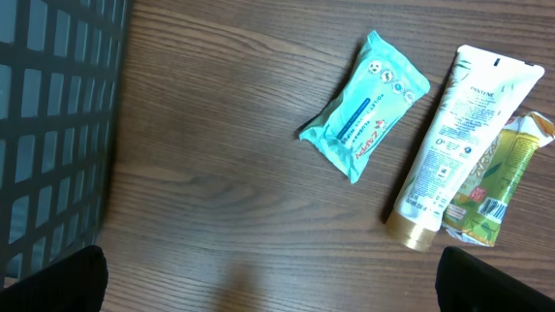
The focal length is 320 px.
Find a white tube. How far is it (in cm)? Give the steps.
Location: (492, 80)
Endpoints: (389, 230), (503, 56)
Size in pixels = √((503 - 389)² + (230 - 56)²) = 208 px
Physical size ≈ 20.8 cm
Distance = focal length × physical size / size in pixels = 320 × 20.8 / 208 = 32.0 cm
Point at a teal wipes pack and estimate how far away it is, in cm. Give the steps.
Location: (346, 132)
Endpoints: (325, 155), (403, 56)
Size in pixels = √((403 - 325)² + (155 - 56)²) = 126 px
Physical size ≈ 12.3 cm
Distance = focal length × physical size / size in pixels = 320 × 12.3 / 126 = 31.2 cm
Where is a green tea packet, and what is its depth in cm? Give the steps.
Location: (475, 211)
Endpoints: (462, 240), (537, 112)
Size in pixels = √((537 - 462)² + (240 - 112)²) = 148 px
Physical size ≈ 14.0 cm
Distance = focal length × physical size / size in pixels = 320 × 14.0 / 148 = 30.3 cm
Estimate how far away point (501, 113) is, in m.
0.300
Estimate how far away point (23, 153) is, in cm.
17.4
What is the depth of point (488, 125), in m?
0.300
